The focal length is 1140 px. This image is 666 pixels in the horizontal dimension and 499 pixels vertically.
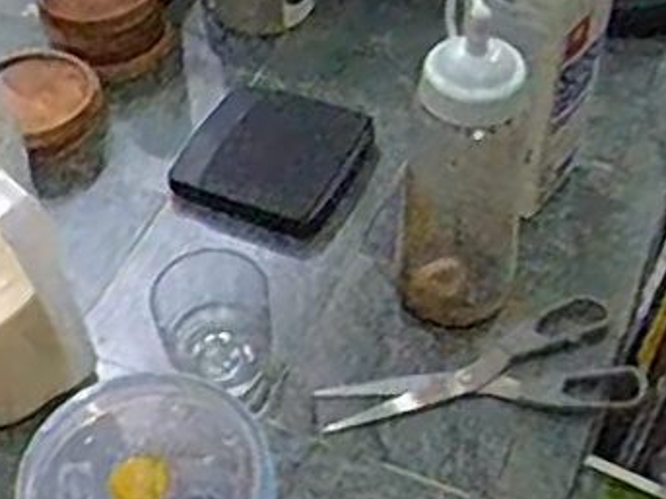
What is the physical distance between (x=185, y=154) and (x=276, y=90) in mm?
104

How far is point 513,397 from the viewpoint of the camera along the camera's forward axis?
2.400 feet

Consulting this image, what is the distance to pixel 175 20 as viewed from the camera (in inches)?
38.31

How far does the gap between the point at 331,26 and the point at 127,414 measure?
1.800 feet

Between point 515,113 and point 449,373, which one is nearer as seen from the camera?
point 515,113

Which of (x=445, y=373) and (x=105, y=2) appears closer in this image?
(x=445, y=373)

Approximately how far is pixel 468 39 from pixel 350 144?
26.2 cm

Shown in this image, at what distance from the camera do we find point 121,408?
0.534m

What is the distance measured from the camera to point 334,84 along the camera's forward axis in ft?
3.105

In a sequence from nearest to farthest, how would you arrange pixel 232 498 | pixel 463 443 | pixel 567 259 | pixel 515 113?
pixel 232 498 < pixel 515 113 < pixel 463 443 < pixel 567 259

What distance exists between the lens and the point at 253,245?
818mm

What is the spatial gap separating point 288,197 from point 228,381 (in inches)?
6.85

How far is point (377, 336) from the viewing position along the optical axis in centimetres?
76.8

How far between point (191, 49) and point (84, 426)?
512mm

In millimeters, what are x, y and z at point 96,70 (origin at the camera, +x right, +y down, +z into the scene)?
(-194, -147, 922)

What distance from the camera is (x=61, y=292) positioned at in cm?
63.6

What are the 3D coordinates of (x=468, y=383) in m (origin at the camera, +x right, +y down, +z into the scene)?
(0.087, 0.086, 0.742)

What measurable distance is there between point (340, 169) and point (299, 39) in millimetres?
173

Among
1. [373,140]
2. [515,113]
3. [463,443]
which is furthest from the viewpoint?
[373,140]

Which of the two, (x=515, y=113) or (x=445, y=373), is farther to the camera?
(x=445, y=373)

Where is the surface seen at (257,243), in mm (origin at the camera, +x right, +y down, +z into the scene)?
(-55, -4, 826)

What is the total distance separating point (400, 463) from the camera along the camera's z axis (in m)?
0.707

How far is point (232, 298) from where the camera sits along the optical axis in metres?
0.759
